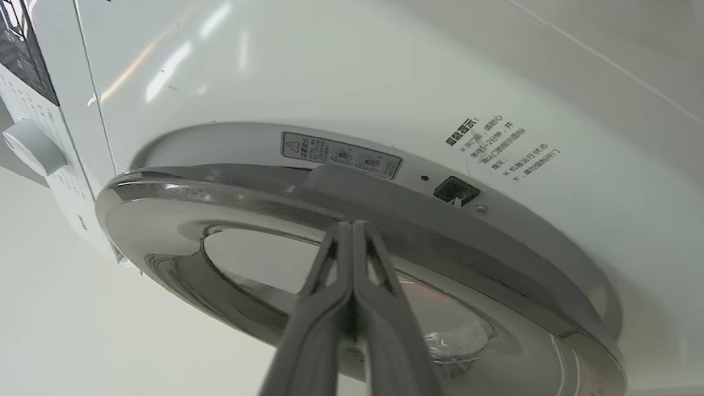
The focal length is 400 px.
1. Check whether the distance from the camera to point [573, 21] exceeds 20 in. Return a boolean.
false
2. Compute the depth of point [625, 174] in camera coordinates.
6.7 in
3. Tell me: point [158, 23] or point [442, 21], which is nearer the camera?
point [442, 21]
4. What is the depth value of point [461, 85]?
6.5 in
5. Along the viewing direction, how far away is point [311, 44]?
6.8 in
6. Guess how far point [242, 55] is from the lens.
7.4 in
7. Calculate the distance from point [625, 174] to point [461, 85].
3.1 in
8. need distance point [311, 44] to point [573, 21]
4.5 in
